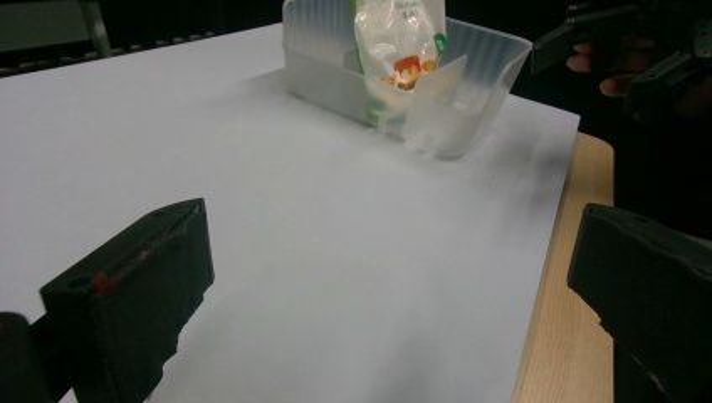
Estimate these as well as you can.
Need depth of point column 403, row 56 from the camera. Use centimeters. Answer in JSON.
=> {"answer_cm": 36.1}
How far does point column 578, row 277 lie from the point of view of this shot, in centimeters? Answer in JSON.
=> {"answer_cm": 8.5}
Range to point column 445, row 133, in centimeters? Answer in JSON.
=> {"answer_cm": 32.4}
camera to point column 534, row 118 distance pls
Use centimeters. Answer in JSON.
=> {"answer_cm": 45.5}
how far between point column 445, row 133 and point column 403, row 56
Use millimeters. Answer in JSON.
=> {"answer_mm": 97}
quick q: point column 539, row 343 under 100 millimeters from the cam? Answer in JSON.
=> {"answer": false}
